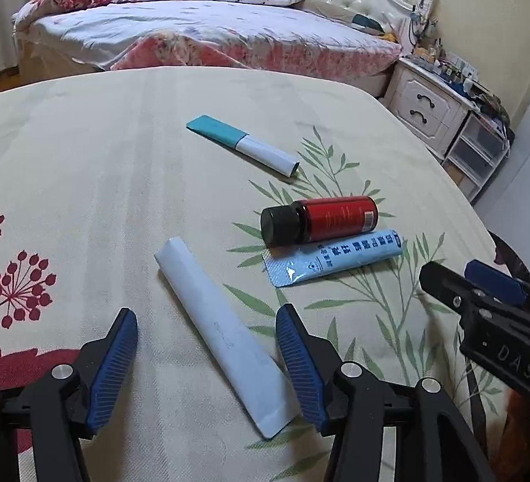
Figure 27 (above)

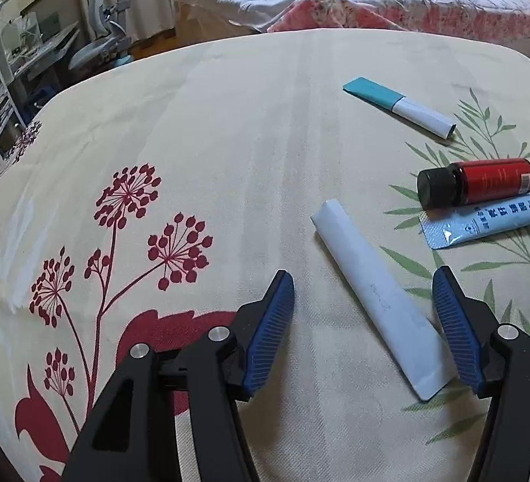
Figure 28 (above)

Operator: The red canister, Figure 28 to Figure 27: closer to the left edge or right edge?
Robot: left edge
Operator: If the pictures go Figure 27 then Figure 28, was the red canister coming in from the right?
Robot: no
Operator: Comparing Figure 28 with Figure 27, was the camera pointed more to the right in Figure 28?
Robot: no
